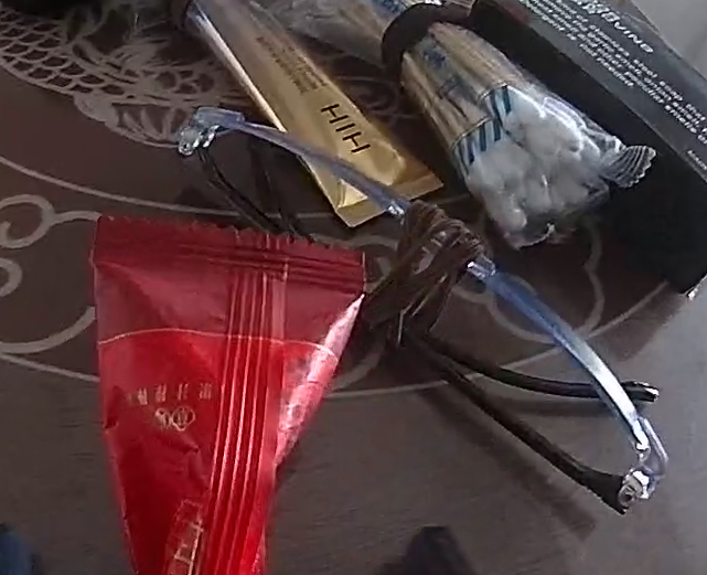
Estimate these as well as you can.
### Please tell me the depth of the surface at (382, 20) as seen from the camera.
Close to 0.19 m.

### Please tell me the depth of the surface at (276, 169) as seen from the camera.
Close to 0.18 m.

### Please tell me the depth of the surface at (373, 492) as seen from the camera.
Close to 0.13 m.

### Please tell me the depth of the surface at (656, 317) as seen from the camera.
Close to 0.18 m.

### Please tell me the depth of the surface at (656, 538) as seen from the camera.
Close to 0.14 m.

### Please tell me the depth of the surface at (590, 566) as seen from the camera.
Close to 0.13 m.

